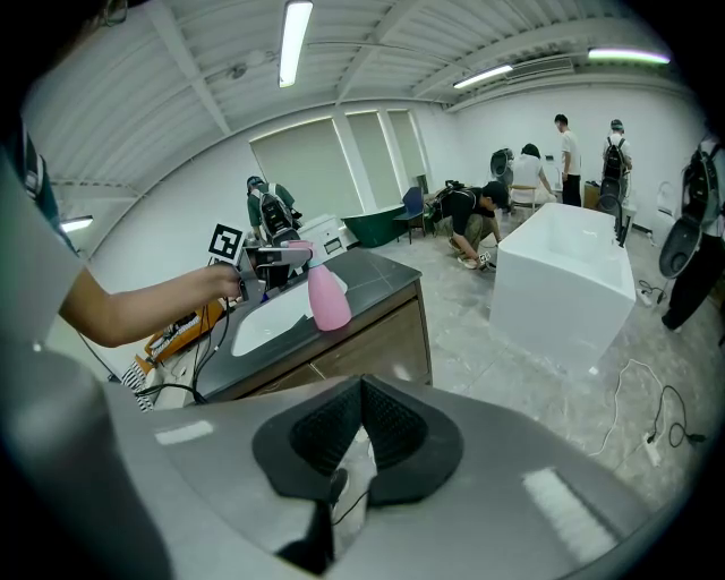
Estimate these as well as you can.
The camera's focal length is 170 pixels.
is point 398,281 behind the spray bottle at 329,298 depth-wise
yes
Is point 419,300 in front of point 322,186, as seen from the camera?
yes
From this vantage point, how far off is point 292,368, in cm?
That's 43.8 cm.
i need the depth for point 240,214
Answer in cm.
Its depth is about 261.9 cm.
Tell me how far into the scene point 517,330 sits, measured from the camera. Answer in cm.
Approximately 87.6 cm.
